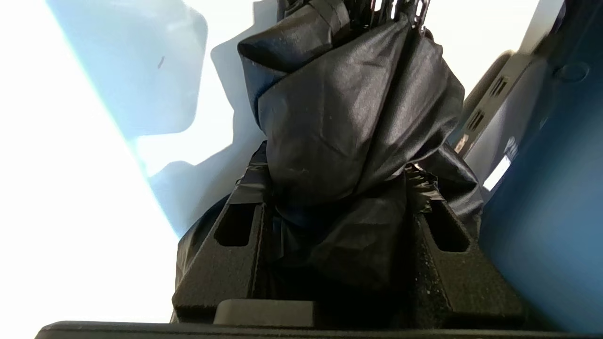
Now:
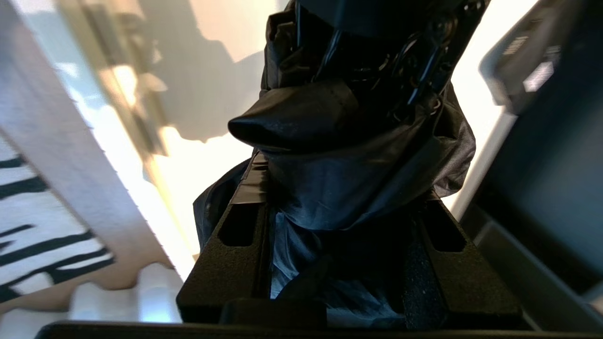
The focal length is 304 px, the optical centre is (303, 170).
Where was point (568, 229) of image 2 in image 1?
[571, 316]
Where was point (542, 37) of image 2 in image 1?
[501, 138]
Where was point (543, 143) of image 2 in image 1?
[523, 215]
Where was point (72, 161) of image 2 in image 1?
out of view
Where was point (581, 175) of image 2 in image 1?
[575, 256]
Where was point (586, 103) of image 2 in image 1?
[566, 174]
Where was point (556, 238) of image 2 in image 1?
[558, 325]
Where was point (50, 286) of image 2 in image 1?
out of view
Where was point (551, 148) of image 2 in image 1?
[534, 221]
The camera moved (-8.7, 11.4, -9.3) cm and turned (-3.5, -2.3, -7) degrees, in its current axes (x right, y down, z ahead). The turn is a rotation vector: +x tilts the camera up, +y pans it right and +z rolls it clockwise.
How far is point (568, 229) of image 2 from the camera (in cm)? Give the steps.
Same point in image 1: (571, 316)
Lens distortion: small
Without the rotation = (571, 316) rotated by (3.5, 2.3, 7) degrees = (566, 331)
Parallax in y = 331 − 229 = 102 px
Pixels from centre = 331 − 170 = 161 px
Depth = (focal length × move down − pixels from centre × move ahead) ÷ parallax = (304 × 11.4 − 161 × (-9.3)) ÷ 102 = (3465.6 − (-1497.3)) ÷ 102 = 4962.9 ÷ 102 = 48.7 cm
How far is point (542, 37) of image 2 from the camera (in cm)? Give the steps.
Same point in image 1: (501, 138)
Lens distortion: small
Without the rotation = (501, 138) rotated by (3.5, 2.3, 7) degrees = (524, 144)
Parallax in y = 144 − 37 = 107 px
Pixels from centre = 144 − 170 = -26 px
Depth = (focal length × move down − pixels from centre × move ahead) ÷ parallax = (304 × 11.4 − (-26) × (-9.3)) ÷ 107 = (3465.6 − 241.8) ÷ 107 = 3223.8 ÷ 107 = 30.1 cm
